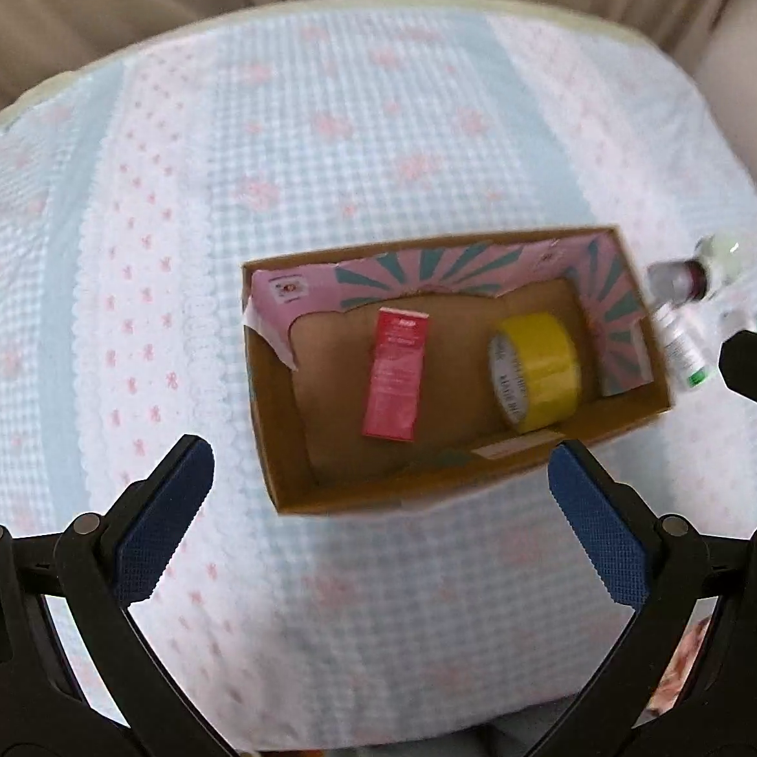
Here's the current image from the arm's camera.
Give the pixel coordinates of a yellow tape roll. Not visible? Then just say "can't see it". (538, 372)
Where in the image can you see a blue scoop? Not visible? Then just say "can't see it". can't see it
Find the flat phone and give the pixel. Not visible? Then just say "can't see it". can't see it
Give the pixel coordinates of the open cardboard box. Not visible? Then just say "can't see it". (635, 411)
